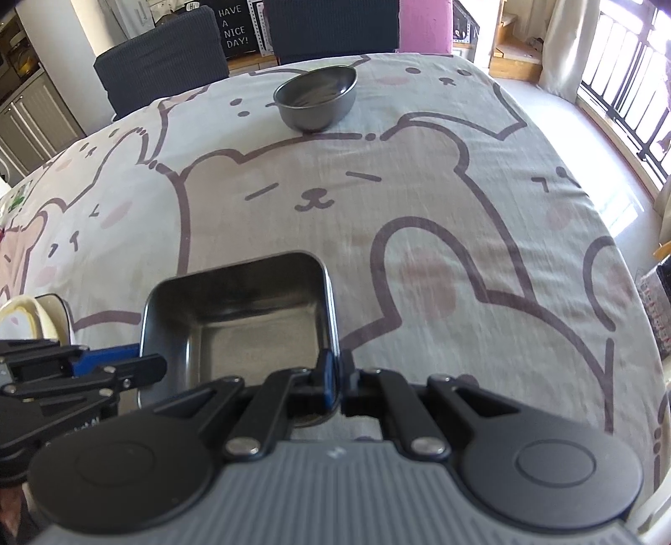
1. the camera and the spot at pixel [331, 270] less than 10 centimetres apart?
no
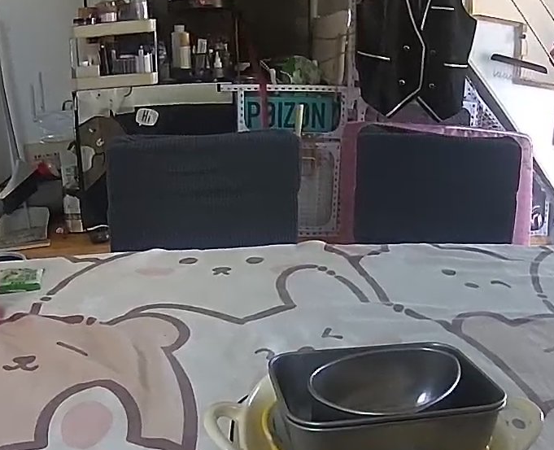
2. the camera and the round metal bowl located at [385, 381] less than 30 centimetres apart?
no
